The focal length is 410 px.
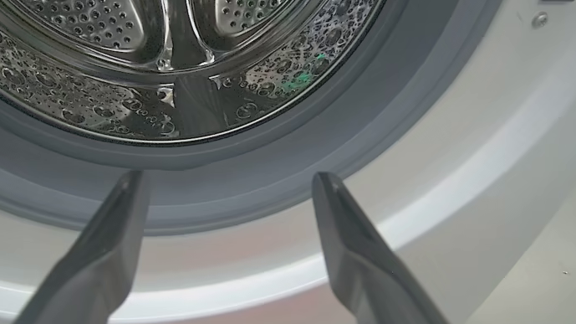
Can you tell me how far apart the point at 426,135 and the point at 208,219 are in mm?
141

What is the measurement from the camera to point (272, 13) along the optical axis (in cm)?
53.8

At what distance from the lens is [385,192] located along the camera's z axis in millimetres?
274

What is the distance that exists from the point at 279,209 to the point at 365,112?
3.25 inches

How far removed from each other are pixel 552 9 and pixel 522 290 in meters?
0.54

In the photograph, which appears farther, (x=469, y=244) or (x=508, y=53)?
(x=469, y=244)

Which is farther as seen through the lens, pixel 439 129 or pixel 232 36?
pixel 232 36

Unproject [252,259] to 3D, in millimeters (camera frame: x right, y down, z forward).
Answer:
(-24, 66, 281)

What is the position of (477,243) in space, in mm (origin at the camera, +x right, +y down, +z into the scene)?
(145, 62, 336)

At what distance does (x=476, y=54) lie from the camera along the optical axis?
0.710 feet

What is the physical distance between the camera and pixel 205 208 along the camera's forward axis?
0.25 meters

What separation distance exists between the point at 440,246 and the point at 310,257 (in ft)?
0.34

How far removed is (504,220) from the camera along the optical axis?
0.32 meters

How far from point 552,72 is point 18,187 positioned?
29.0 centimetres

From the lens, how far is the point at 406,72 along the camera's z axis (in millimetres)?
219

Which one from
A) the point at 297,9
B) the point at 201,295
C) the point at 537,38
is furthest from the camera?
the point at 297,9

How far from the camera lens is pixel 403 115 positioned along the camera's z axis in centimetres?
23.7

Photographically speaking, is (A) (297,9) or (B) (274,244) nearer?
(B) (274,244)

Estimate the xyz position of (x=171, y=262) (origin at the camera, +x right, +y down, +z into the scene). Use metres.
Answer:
(-0.077, 0.067, 0.268)

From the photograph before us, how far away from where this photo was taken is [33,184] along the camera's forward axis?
19.8 centimetres

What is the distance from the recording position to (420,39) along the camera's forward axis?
21.0cm

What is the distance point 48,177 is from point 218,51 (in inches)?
14.83

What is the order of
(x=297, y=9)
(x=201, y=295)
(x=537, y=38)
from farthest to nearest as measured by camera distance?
(x=297, y=9) → (x=201, y=295) → (x=537, y=38)
